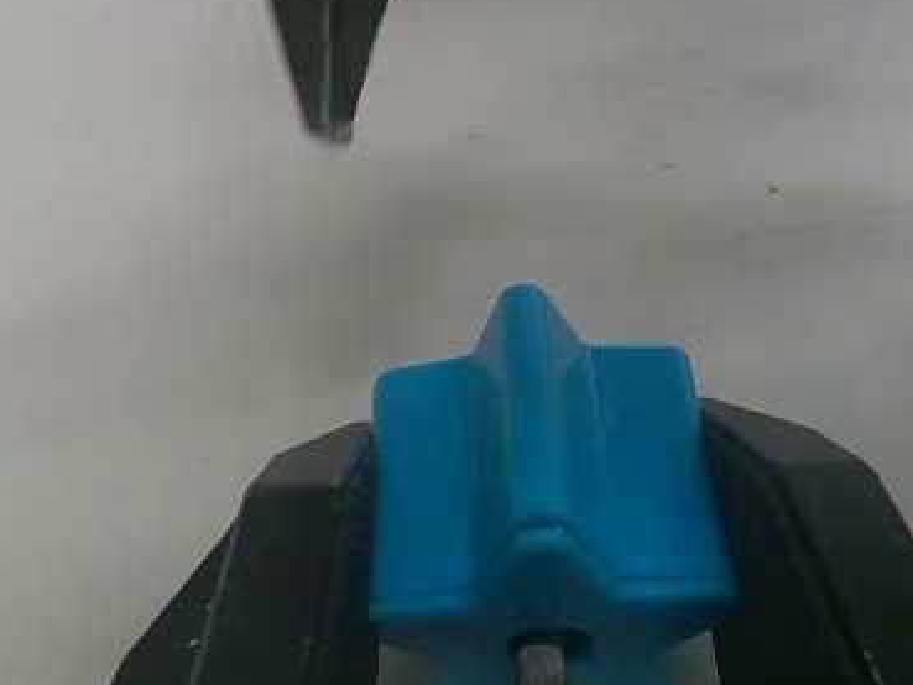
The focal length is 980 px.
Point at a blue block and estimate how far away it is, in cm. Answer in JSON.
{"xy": [543, 483], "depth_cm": 7.5}
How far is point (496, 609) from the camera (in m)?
0.077
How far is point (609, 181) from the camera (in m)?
0.155
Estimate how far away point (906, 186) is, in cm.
14.9
